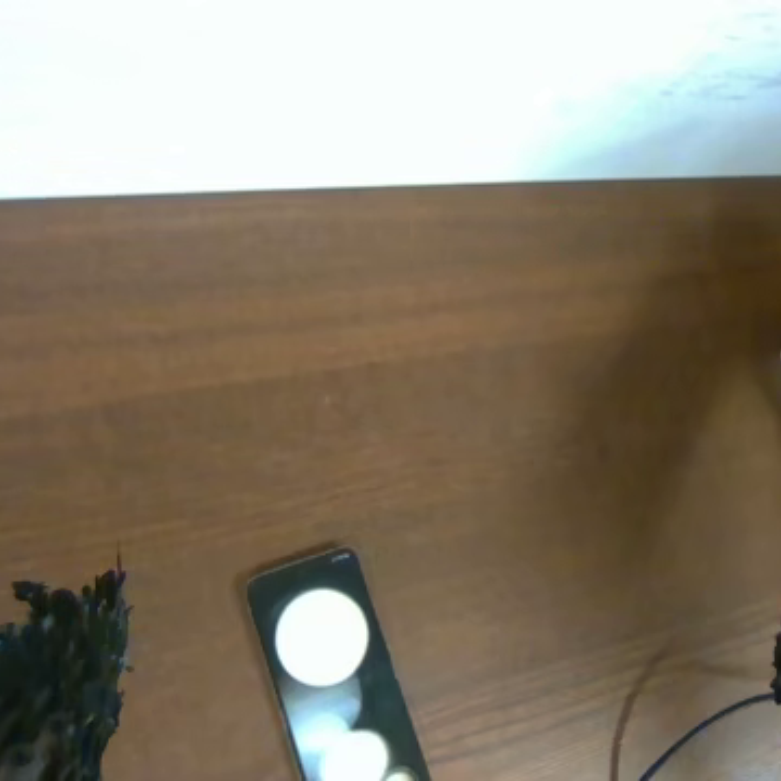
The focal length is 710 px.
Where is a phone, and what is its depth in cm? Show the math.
Pixel: (341, 701)
Endpoints: (279, 696), (389, 661)
Size in pixels = sqrt((389 - 279)**2 + (696 - 661)**2) = 115 px
Actual size ~ 6.8 cm
Depth = focal length * actual size / size in pixels = 710 * 6.8 / 115 = 42.0 cm
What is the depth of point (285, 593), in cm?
43.5
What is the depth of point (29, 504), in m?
0.407
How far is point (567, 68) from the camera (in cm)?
50.1
